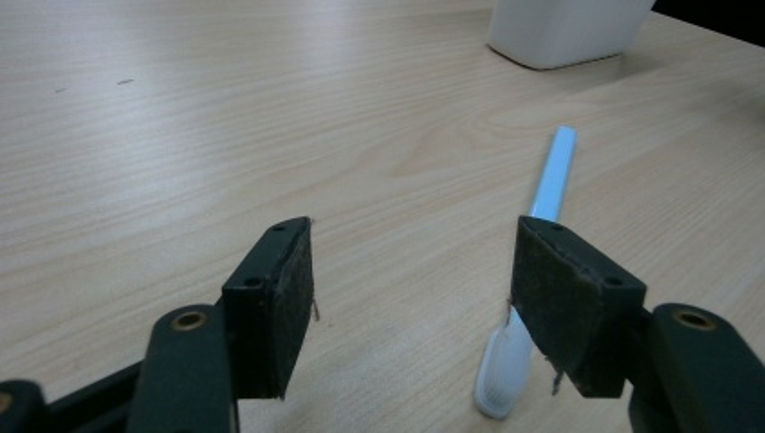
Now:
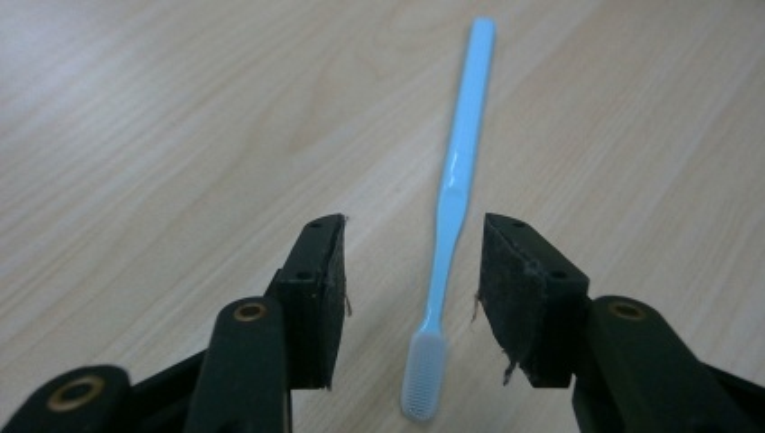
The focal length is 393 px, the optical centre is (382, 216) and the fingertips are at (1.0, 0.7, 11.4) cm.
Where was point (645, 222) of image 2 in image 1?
[729, 306]
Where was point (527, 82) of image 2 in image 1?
[604, 177]
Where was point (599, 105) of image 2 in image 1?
[672, 207]
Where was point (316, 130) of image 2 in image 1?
[418, 166]
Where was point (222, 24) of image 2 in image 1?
[354, 90]
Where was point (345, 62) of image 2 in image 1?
[449, 131]
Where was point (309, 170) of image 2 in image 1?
[408, 190]
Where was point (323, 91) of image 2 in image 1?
[428, 144]
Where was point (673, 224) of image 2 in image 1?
[761, 316]
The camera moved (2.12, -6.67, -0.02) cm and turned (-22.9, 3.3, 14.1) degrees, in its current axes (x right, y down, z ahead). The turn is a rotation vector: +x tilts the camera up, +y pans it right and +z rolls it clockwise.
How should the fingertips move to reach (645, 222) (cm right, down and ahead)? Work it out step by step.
Same point in image 1: (729, 306)
Lens distortion: small
Corrected for the turn = (729, 306) rotated by (22.9, -3.3, -14.1) degrees = (693, 64)
Disparity in y = 64 - 222 = -158 px
Pixels from centre = 64 - 216 = -152 px
Depth = (focal length * move down - pixels from centre * move ahead) / disparity = (393 * (-6.67) - (-152) * (-0.02)) / (-158) = (-2621.31 - 3.04) / (-158) = -2624.35 / (-158) = 16.6 cm
Right of the camera = (x - centre x) * depth / focal length = (645 - 382) * 16.6 / 393 = 11.1 cm
Down from the camera = (y - centre y) * depth / focal length = (222 - 216) * 16.6 / 393 = 0.3 cm
From the fingertips = (right, down, depth) - fingertips = (11.1, 0.3, 16.6) - (1.0, 0.7, 11.4) = (10.1, -0.4, 5.2) cm
If I closed now, would that point be between the fingertips? no
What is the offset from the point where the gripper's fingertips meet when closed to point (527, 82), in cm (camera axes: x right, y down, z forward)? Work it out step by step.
Same point in image 1: (604, 177)
Lens distortion: small
Corrected for the turn = (604, 177) rotated by (22.9, -3.3, -14.1) degrees = (569, -53)
Disparity in y = -53 - 82 = -135 px
Pixels from centre = -53 - 216 = -269 px
Depth = (focal length * move down - pixels from centre * move ahead) / disparity = (393 * (-6.67) - (-269) * (-0.02)) / (-135) = (-2621.31 - 5.38) / (-135) = -2626.69 / (-135) = 19.5 cm
Right of the camera = (x - centre x) * depth / focal length = (527 - 382) * 19.5 / 393 = 7.2 cm
Down from the camera = (y - centre y) * depth / focal length = (82 - 216) * 19.5 / 393 = -6.6 cm
From the fingertips = (right, down, depth) - fingertips = (7.2, -6.6, 19.5) - (1.0, 0.7, 11.4) = (6.2, -7.3, 8.1) cm
If I closed now, would that point be between the fingertips? no
